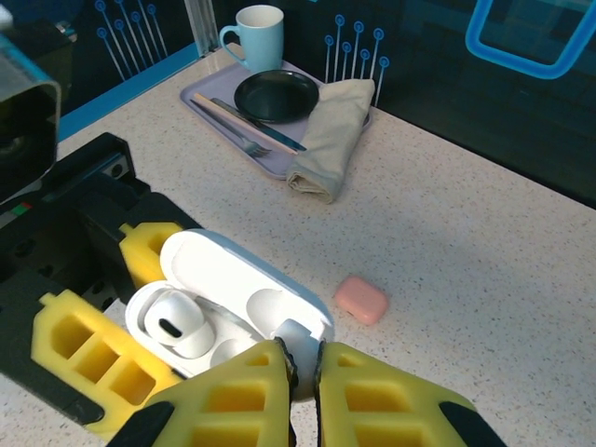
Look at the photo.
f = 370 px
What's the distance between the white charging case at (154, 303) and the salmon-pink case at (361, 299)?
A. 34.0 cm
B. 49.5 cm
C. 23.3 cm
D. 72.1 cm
A

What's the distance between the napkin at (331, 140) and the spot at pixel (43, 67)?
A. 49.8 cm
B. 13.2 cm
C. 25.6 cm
A

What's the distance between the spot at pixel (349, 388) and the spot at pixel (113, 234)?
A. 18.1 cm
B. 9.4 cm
B

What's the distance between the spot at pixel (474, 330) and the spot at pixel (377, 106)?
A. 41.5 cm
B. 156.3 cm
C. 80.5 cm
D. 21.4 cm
A

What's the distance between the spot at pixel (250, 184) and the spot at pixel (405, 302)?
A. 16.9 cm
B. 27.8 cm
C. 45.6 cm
B

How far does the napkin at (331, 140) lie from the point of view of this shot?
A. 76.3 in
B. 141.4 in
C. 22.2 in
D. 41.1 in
C

